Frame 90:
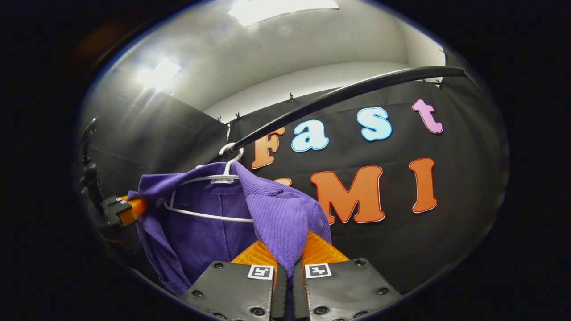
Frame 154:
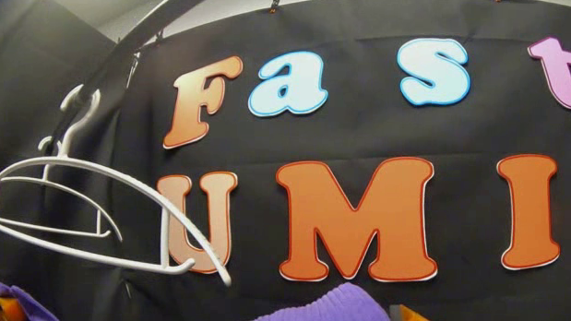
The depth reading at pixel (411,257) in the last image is 2ft.
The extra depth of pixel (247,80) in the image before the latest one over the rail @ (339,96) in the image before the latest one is 5ft.
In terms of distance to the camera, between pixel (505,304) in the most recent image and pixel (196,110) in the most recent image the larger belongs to pixel (196,110) in the most recent image.
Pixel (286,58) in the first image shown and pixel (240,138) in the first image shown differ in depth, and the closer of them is pixel (240,138) in the first image shown.
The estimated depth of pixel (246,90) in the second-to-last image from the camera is 6ft.
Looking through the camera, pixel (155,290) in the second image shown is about 3ft away.
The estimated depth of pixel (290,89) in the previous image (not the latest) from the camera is 5ft.
